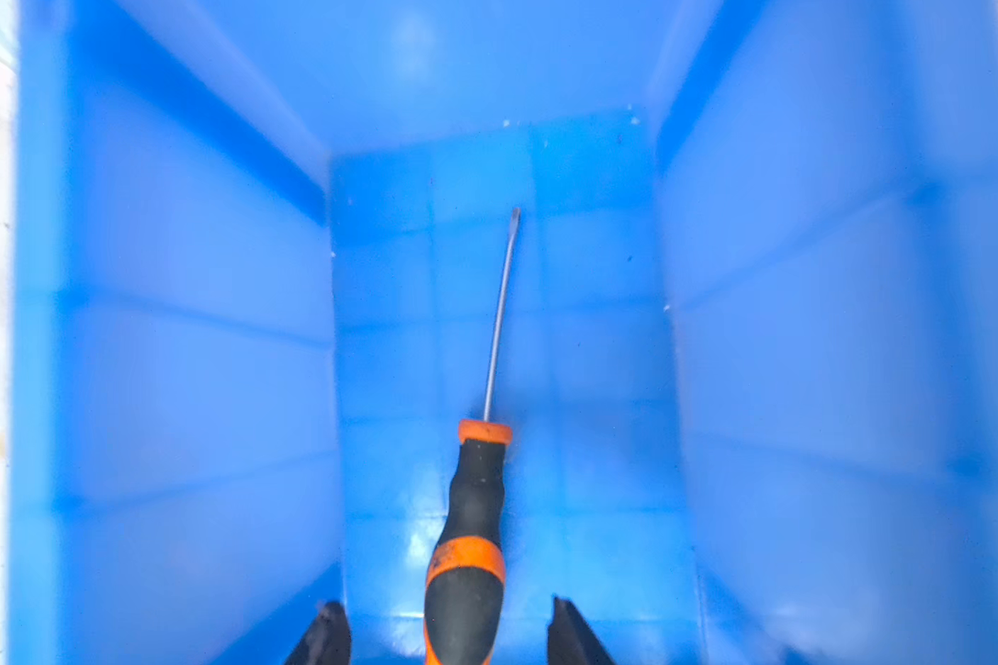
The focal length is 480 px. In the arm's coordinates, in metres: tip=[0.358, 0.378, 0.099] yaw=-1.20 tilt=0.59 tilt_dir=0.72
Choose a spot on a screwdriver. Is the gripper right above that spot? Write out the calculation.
Screwdriver: pixel (466, 576)
Where the gripper would land: (484, 532)
Gap right in the image ≈ -0.004 m
Gap up in the image ≈ -0.011 m
Image right, in the arm's axes = (cos(yaw), sin(yaw)) = (cos(-1.20), sin(-1.20)) = (0.362, -0.932)
Image up, in the arm's axes = (-sin(yaw), cos(yaw)) = (0.932, 0.362)
Move = gap right * image right + gap up * image up = -0.004 * (0.362, -0.932) + (-0.011) * (0.932, 0.362) = (-0.012, 0.000) m
Target = tip + move = (0.358, 0.378) + (-0.012, 0.000) = (0.346, 0.378) m
Length of the move = sqrt((-0.012)^2 + 0.000^2) = 0.012 m
Lined up (within 0.02 m)? 0.012 < 0.02, so yes
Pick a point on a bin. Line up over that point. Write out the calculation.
Bin: pixel (796, 500)
Where the gripper would land: (484, 532)
Gap right in the image ≈ 0.070 m
Gap up in the image ≈ 0.022 m
Image right, in the arm's axes = (cos(yaw), sin(yaw)) = (cos(-1.20), sin(-1.20)) = (0.362, -0.932)
Image up, in the arm's axes = (-sin(yaw), cos(yaw)) = (0.932, 0.362)
Move = gap right * image right + gap up * image up = 0.070 * (0.362, -0.932) + 0.022 * (0.932, 0.362) = (0.046, -0.057) m
Target = tip + move = (0.358, 0.378) + (0.046, -0.057) = (0.404, 0.321) m
Length of the move = sqrt(0.046^2 + (-0.057)^2) = 0.073 m
Already lined up (within 0.02 m)? 0.073 >= 0.02, so no
